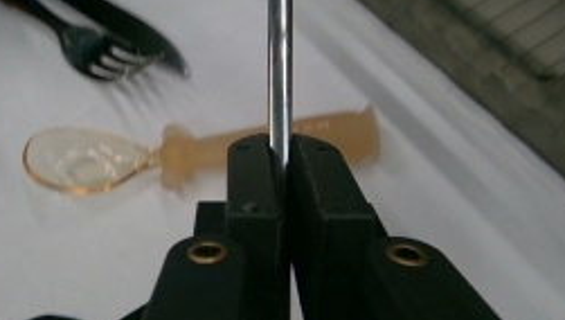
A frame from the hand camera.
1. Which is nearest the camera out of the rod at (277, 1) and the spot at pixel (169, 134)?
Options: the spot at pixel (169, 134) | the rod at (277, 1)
the rod at (277, 1)
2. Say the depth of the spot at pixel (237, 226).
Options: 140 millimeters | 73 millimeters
73 millimeters
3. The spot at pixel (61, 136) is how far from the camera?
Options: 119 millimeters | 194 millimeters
194 millimeters
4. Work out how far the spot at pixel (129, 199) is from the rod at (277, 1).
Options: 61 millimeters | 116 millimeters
116 millimeters
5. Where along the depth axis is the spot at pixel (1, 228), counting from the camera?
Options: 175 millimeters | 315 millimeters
175 millimeters
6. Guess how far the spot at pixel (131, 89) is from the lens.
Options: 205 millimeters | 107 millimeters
205 millimeters
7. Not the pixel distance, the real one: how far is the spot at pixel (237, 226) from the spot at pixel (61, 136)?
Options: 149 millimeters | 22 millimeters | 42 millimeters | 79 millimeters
149 millimeters
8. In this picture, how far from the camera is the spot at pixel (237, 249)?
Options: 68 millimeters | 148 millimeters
68 millimeters
